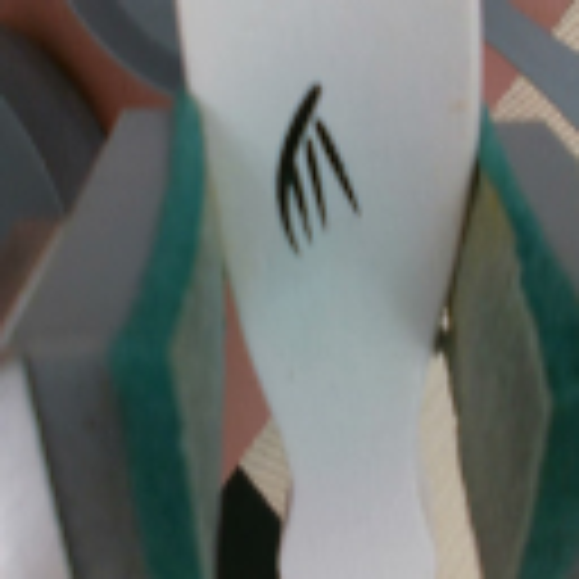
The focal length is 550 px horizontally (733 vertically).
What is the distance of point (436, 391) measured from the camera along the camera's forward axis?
294mm

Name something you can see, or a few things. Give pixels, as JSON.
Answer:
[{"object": "white-and-blue fish", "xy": [341, 137]}]

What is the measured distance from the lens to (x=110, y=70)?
0.715 feet

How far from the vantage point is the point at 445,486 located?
0.31 meters

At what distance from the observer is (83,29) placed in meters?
0.21

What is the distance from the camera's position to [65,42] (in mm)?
211
